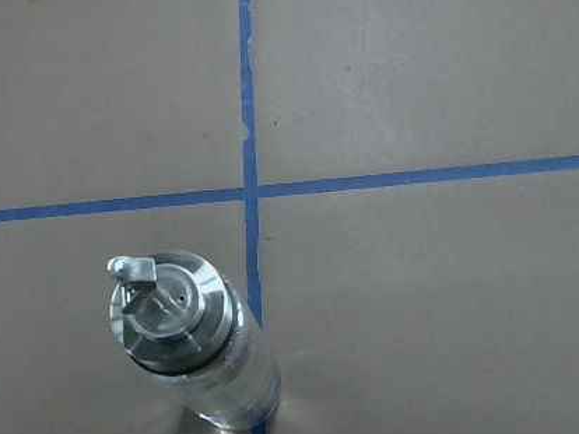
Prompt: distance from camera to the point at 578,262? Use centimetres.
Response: 43.8 centimetres

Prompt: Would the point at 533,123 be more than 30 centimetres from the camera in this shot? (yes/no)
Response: yes

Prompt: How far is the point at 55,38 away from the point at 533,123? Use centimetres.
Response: 39.5 centimetres

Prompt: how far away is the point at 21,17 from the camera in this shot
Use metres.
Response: 0.567 metres

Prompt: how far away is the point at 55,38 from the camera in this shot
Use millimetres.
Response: 554 millimetres

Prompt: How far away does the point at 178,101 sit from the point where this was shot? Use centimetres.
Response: 51.7 centimetres

